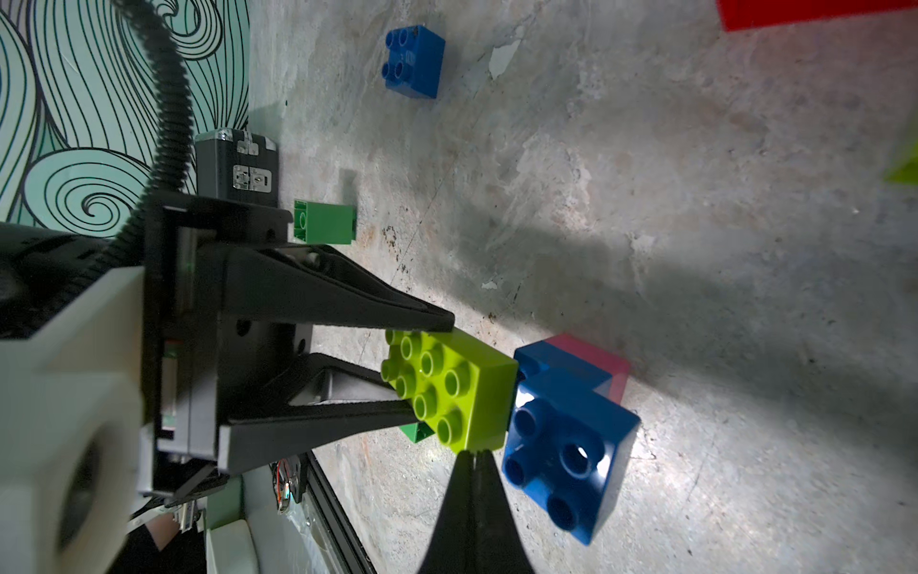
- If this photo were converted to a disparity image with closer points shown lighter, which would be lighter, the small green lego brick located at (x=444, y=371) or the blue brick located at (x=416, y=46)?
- the small green lego brick
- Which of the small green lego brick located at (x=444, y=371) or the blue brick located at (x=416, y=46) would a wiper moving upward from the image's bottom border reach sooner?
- the small green lego brick
